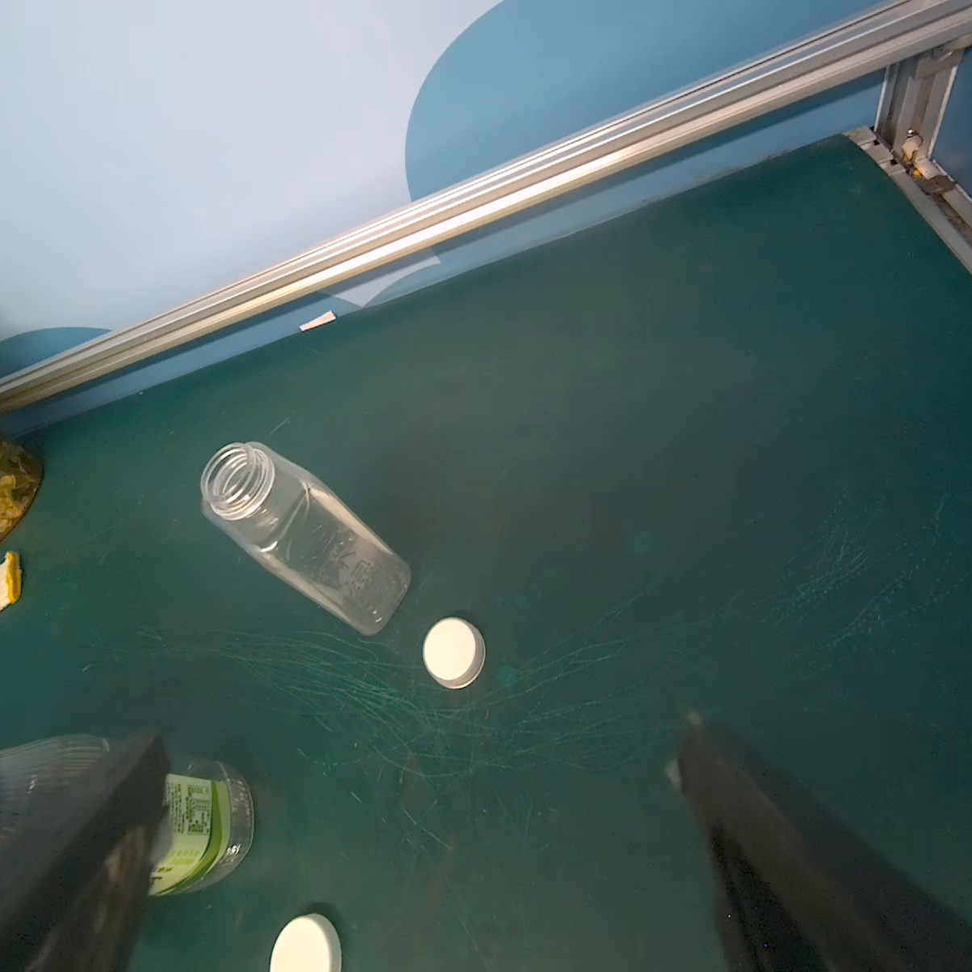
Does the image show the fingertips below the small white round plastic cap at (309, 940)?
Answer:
no
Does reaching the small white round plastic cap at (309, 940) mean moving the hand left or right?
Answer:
left
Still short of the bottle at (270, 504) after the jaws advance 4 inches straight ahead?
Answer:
yes
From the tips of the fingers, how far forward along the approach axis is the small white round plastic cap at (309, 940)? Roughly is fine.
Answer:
4 inches
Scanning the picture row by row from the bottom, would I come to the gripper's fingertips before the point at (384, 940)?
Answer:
no
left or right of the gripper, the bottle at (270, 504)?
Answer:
left
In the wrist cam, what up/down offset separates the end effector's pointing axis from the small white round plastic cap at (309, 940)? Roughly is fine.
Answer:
down 11 inches
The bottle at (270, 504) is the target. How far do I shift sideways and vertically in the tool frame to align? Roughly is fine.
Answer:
left 3 inches, then down 3 inches
